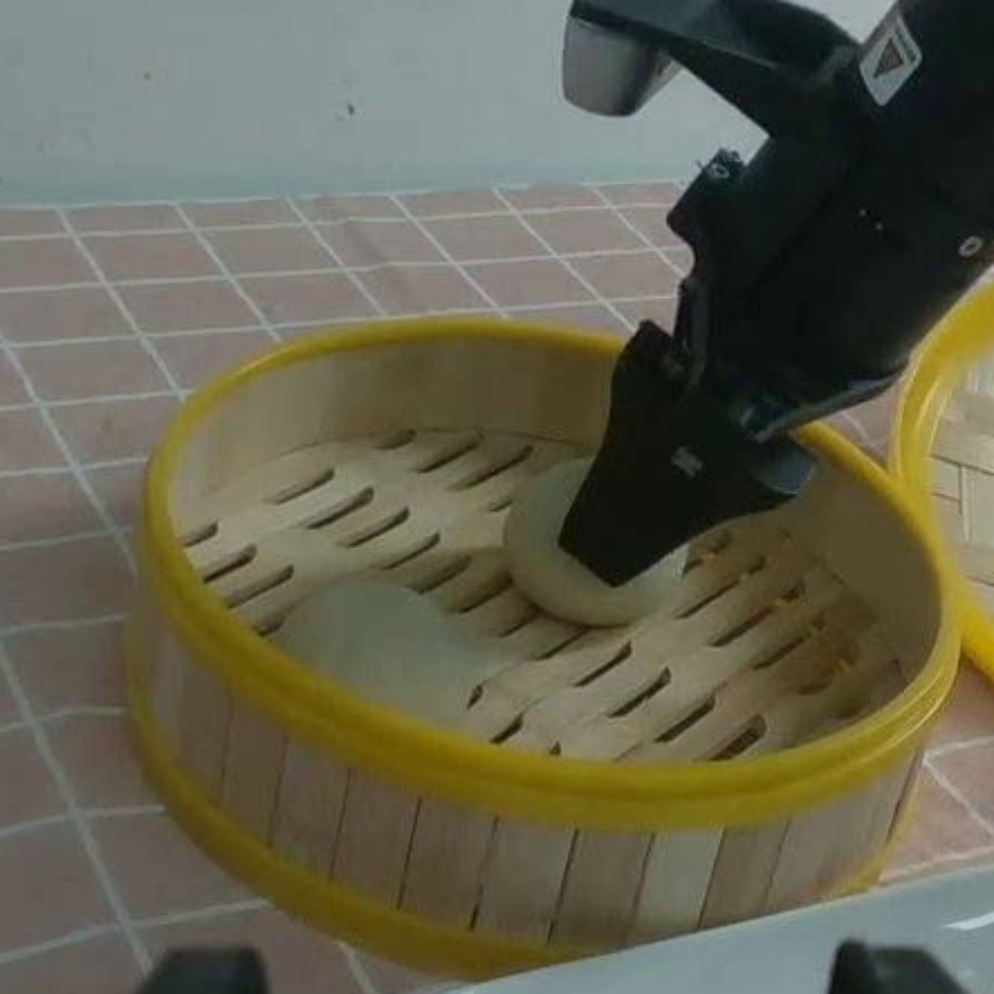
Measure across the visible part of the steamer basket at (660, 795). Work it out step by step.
Physical span ≈ 19.9 cm
Opposite edges: (135, 607), (939, 702)
Span in the image = √((939 − 135)² + (702 − 607)²) = 810 px
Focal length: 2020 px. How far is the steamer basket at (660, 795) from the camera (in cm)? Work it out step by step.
Depth = focal length × physical span ÷ span in the image = 2020 × 19.9 ÷ 810 = 49.6 cm
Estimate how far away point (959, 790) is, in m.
0.578
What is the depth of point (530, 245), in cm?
82.6
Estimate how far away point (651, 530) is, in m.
0.544
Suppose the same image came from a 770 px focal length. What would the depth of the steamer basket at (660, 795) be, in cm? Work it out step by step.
Depth = focal length × physical span ÷ span in the image = 770 × 19.9 ÷ 810 = 18.9 cm
